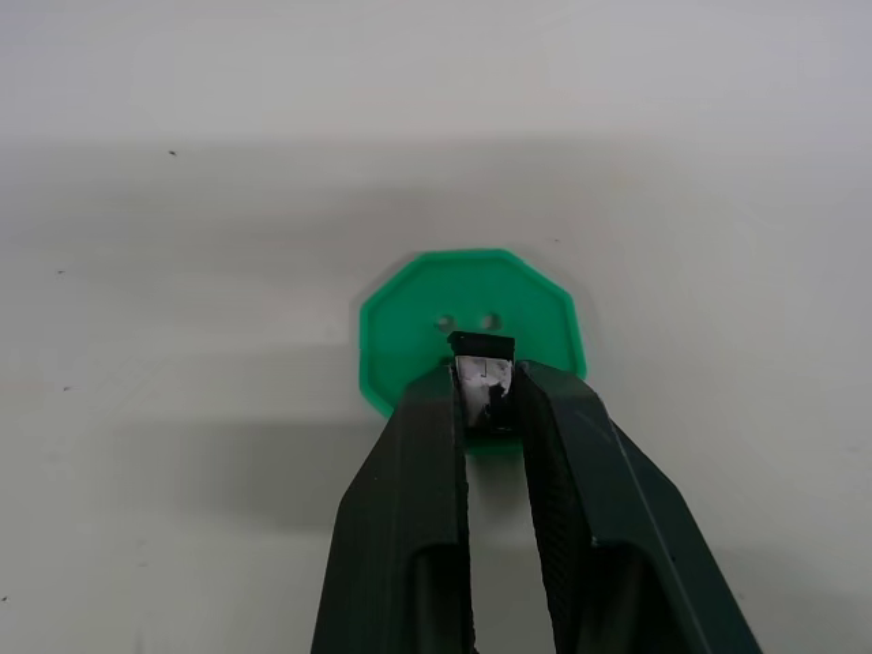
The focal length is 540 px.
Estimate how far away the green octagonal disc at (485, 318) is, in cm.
12.4
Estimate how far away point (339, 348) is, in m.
0.122
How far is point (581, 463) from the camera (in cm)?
6.6
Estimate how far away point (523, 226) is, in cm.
13.8
